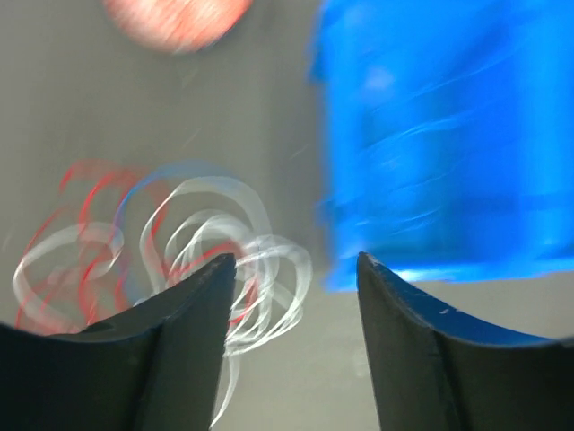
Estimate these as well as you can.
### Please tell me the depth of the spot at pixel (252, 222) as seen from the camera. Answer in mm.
Depth: 343 millimetres.

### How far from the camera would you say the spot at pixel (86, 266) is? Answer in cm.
It's about 33.0 centimetres away.

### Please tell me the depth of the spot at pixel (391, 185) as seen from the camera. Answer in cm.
About 35.3 centimetres.

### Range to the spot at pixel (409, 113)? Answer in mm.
354 millimetres, roughly.

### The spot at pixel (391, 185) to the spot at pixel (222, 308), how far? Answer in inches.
10.6 inches

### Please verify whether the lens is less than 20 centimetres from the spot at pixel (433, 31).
no

